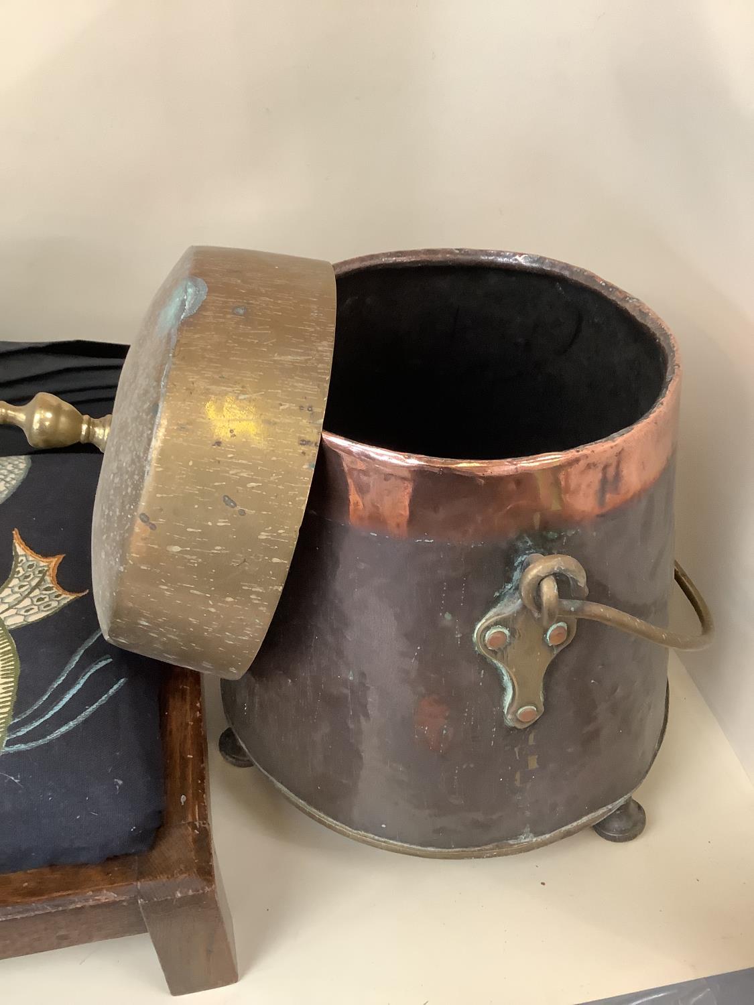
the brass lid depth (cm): 75.6
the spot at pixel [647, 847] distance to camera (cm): 101.5
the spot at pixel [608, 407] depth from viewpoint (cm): 99.1
